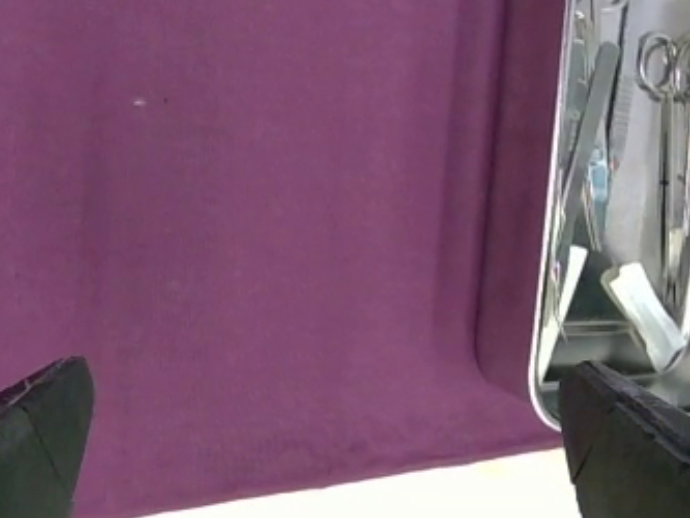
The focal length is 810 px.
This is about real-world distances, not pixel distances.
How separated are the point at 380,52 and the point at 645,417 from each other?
233 mm

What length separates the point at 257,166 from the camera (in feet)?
0.974

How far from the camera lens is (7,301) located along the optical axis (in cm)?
25.5

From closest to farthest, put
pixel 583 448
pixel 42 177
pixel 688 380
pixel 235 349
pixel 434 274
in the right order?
pixel 583 448 < pixel 42 177 < pixel 235 349 < pixel 434 274 < pixel 688 380

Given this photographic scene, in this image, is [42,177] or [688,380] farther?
[688,380]

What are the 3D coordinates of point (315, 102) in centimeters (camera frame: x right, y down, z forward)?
(-1.1, -5.9, 30.7)

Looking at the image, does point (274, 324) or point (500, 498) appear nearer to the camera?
point (274, 324)

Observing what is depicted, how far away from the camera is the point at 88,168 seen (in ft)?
0.866

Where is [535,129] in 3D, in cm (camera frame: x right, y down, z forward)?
(7.6, -5.2, 32.7)

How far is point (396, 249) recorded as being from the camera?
33.5cm

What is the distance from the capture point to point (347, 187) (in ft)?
1.046

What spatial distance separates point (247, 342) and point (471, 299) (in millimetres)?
110

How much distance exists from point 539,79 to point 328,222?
0.103 meters

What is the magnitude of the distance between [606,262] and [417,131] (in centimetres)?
13.0

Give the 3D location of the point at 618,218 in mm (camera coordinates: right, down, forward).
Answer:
(134, -20, 402)

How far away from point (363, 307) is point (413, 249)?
0.108ft

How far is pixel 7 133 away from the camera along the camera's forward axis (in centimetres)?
24.9

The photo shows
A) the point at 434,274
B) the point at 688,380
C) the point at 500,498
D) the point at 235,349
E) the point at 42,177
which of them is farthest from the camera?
the point at 688,380

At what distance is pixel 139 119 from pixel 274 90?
0.171ft

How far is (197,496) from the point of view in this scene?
0.300 metres

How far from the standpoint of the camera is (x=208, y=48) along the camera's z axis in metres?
0.281

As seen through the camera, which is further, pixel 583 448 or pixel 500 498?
pixel 500 498

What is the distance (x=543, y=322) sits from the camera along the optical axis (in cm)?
34.3
